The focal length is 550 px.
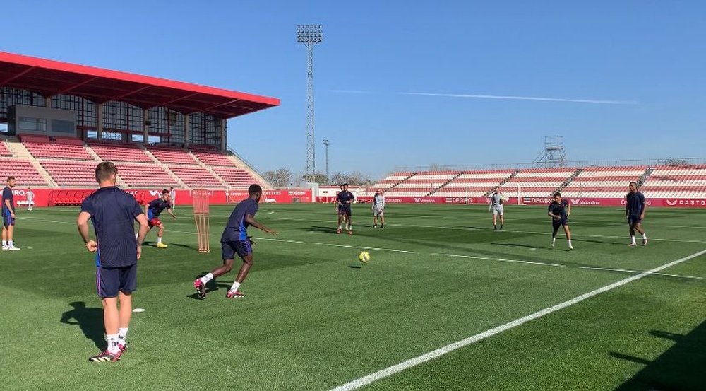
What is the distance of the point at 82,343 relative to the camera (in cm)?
617

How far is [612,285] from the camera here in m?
9.88

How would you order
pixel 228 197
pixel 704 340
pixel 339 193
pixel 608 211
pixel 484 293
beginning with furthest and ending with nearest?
pixel 228 197 → pixel 608 211 → pixel 339 193 → pixel 484 293 → pixel 704 340

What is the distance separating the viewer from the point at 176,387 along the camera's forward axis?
15.8 ft

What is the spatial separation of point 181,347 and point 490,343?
11.2 feet

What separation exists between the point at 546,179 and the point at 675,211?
27.9 m

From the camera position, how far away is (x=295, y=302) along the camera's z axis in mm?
8445

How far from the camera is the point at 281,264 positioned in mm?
12812

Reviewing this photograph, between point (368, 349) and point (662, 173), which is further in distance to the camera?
point (662, 173)

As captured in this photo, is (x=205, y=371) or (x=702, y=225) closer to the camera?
(x=205, y=371)

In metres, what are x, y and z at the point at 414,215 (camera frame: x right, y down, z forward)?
(4.13, 1.34, 37.19)

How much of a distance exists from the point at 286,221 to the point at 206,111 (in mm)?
48986

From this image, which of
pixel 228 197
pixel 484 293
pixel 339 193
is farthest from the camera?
pixel 228 197

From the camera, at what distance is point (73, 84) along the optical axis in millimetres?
56625

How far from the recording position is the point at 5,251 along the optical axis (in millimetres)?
14977

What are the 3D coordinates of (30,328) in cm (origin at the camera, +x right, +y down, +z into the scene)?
(-399, 164, 681)

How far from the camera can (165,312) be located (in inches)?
305

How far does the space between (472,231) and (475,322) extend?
16.1 meters

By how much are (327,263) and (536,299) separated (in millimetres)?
5528

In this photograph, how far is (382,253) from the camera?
14.9m

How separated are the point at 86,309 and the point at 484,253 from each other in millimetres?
10153

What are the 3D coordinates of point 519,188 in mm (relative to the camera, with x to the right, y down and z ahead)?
(21763, -924, 72062)
